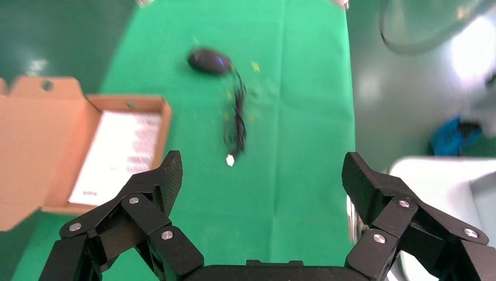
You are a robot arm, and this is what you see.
the mouse located at (207,60) est. width:
2 inches
the mouse located at (207,60) distance from viewpoint:
22 inches
the mouse located at (207,60) longest dimension:
4 inches
